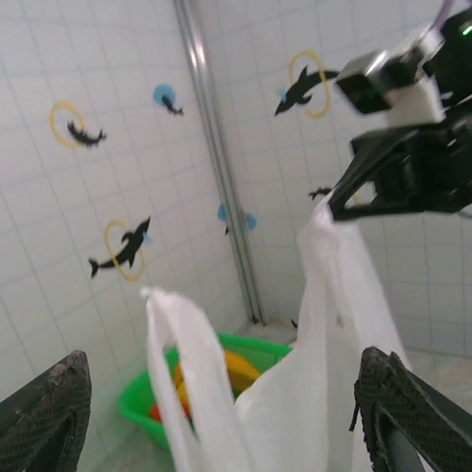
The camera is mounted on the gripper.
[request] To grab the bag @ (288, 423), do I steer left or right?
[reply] right
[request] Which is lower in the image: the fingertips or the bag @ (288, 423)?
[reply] the bag @ (288, 423)
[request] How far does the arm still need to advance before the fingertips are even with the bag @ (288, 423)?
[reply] roughly 15.5 cm
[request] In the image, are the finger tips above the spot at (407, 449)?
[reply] yes
